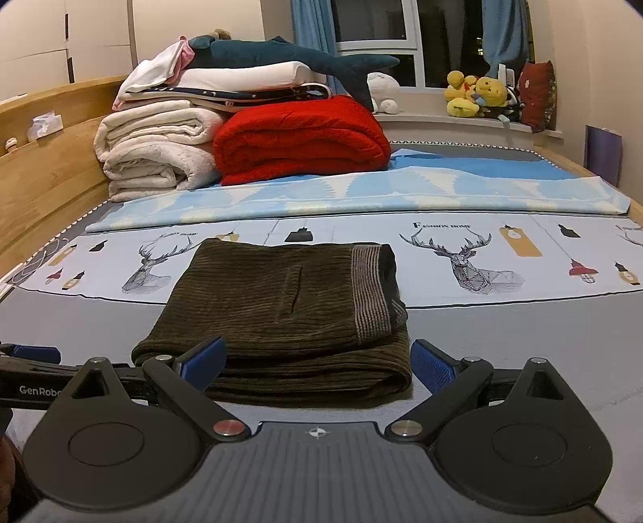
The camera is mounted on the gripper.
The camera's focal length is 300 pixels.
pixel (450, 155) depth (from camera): 105.2 centimeters.
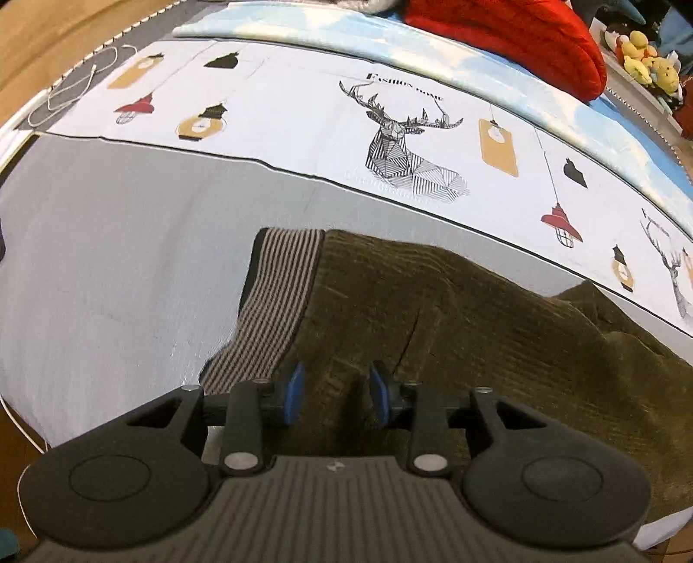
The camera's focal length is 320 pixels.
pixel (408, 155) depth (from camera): 35.6 centimeters.
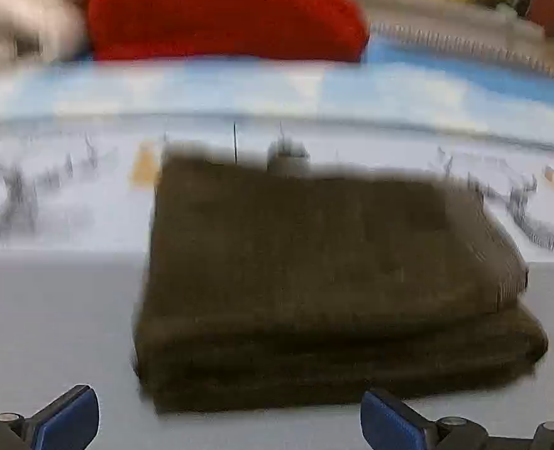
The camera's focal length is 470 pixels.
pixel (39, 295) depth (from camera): 37.8 centimeters.
